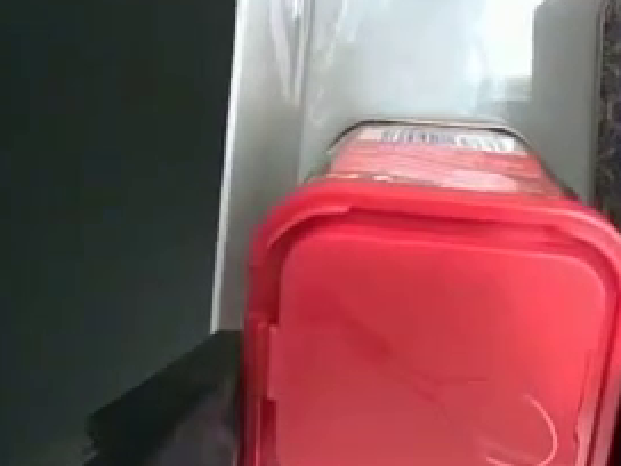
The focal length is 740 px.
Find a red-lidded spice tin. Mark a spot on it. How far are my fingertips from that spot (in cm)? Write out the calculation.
Where the fingertips would meet: at (420, 363), depth ≈ 10.9 cm
Red-lidded spice tin: at (437, 403), depth ≈ 9.3 cm
Forward = object depth - fingertip depth = 9.3 - 10.9 = -1.6 cm
Right of the fingertips ≈ 0.1 cm
Down from the fingertips ≈ 0.2 cm
Straight-line distance = √(forward² + right² + down²) = √((-1.6)² + 0.1² + 0.2²) = 1.6 cm
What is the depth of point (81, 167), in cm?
19.2
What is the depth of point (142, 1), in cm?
18.4
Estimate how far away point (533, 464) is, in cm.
9.4
